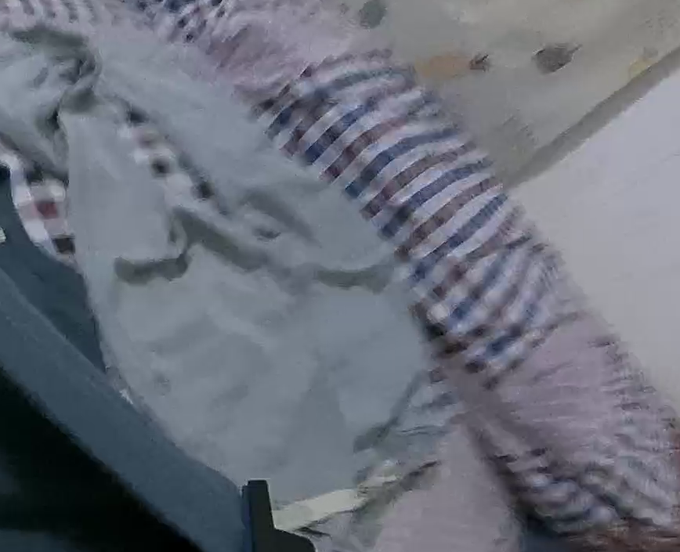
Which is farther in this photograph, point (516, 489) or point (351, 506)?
point (516, 489)

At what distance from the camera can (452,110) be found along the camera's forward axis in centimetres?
125.1

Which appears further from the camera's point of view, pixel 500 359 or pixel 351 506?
pixel 500 359

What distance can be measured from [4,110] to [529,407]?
915mm

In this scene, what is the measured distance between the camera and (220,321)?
51.7cm

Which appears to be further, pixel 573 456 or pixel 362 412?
pixel 573 456

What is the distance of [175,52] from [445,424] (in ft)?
2.77

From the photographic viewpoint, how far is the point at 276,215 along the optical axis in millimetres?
704

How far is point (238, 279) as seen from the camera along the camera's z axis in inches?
22.95

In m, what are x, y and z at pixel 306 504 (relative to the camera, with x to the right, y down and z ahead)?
(-0.028, 0.229, 0.446)

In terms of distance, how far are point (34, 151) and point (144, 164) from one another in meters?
0.17

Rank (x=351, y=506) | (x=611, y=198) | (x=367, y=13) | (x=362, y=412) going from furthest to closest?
(x=367, y=13) → (x=611, y=198) → (x=362, y=412) → (x=351, y=506)

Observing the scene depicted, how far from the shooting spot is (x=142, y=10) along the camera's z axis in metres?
0.89

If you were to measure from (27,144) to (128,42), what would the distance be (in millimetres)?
420

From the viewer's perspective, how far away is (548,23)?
1.09 meters

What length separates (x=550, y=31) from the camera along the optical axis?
109.9 centimetres

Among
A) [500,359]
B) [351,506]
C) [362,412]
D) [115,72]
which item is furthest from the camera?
[500,359]

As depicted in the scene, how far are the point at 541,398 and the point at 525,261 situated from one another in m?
0.27

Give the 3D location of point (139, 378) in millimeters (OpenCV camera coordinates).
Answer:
(-183, 91, 405)

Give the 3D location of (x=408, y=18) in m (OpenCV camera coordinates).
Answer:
(0.233, -0.753, 1.255)

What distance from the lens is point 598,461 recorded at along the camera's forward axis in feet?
2.47

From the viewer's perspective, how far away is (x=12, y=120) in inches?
17.58

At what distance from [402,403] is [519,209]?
2.152 feet
